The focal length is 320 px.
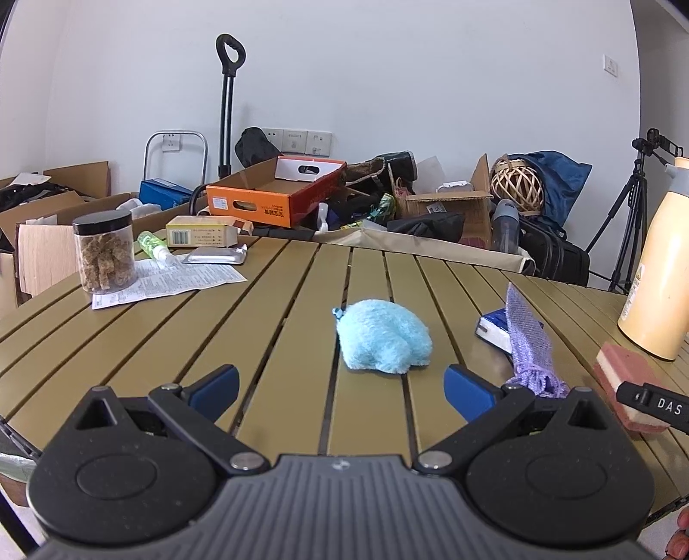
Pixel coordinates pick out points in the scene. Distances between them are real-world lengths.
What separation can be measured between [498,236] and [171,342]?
73.8 centimetres

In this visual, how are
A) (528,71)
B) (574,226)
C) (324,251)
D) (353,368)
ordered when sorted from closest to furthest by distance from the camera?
(353,368) → (324,251) → (528,71) → (574,226)

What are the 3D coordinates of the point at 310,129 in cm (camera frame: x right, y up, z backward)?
(-11.7, 56.1, -104.3)

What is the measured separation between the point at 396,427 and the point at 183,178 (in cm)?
123.4

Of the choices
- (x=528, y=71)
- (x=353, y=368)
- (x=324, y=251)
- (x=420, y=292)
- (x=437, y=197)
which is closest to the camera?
(x=353, y=368)

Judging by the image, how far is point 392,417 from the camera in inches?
8.60

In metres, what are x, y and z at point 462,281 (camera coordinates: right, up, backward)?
(0.199, 0.011, -0.512)

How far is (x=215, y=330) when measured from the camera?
0.302m

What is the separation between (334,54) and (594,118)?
3.611 ft

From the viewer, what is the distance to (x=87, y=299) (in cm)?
30.4

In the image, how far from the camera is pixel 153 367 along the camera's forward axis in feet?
0.750

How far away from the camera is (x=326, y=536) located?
0.040 meters

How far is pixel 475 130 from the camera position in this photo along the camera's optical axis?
99.5 centimetres

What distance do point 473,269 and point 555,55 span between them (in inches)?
44.42

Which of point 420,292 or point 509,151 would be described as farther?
point 509,151

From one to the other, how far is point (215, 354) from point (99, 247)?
0.221 m

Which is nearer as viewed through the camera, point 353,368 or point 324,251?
point 353,368

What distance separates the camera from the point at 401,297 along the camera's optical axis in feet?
1.373

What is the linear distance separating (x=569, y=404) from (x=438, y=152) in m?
1.128

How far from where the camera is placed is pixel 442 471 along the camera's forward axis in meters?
0.056

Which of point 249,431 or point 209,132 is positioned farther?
point 209,132

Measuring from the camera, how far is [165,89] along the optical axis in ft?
3.177

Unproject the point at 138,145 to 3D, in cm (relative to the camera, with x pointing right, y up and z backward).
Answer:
(-86.3, 59.7, -105.4)
